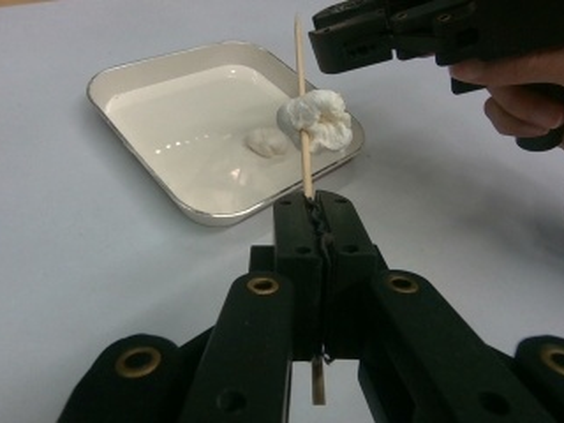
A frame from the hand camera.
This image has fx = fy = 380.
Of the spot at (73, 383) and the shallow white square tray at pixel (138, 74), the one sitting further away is the shallow white square tray at pixel (138, 74).
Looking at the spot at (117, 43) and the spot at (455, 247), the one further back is the spot at (117, 43).
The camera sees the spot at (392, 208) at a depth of 26.0 centimeters.
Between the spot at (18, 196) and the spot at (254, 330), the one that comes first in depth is the spot at (254, 330).
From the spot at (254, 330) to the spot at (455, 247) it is 22.2 centimeters.
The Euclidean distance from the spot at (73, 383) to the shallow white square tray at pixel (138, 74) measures 20.7 centimeters.
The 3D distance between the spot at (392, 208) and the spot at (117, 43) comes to 25.8 centimeters.
